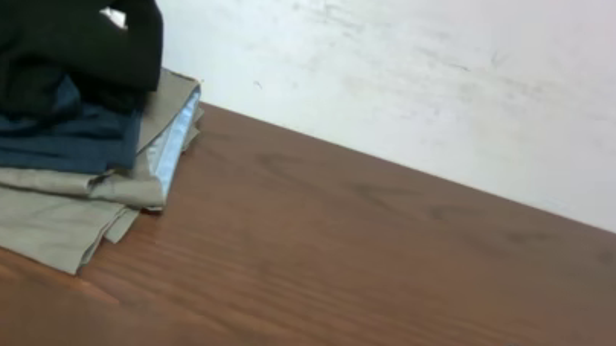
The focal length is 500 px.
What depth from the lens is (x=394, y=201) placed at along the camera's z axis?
0.559 m

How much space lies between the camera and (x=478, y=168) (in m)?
0.662

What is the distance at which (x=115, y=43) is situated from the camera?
397 millimetres

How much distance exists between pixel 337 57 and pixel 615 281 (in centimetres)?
41.0

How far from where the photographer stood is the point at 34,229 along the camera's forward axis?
0.310m

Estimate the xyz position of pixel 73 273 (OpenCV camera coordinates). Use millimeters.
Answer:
(-149, 64, 298)

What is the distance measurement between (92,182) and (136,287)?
0.285ft

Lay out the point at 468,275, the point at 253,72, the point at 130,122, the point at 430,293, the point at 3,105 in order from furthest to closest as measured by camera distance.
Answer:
the point at 253,72, the point at 468,275, the point at 430,293, the point at 130,122, the point at 3,105

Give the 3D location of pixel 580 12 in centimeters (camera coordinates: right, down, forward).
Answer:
(29.4, -17.3, 57.9)

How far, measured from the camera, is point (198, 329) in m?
0.304

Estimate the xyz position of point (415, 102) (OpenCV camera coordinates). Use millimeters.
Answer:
(126, -83, 614)

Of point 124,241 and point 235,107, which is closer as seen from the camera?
point 124,241

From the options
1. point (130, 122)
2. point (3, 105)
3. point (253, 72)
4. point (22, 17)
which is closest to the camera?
point (3, 105)

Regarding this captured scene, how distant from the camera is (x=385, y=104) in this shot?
612 mm

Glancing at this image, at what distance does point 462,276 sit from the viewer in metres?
0.480

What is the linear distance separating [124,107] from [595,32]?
51.5cm

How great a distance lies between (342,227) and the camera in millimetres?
473

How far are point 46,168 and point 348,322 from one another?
244mm

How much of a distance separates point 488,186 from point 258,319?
17.44 inches

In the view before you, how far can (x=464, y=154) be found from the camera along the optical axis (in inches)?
25.63

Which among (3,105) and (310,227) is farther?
(310,227)

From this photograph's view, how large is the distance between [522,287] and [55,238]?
430 mm
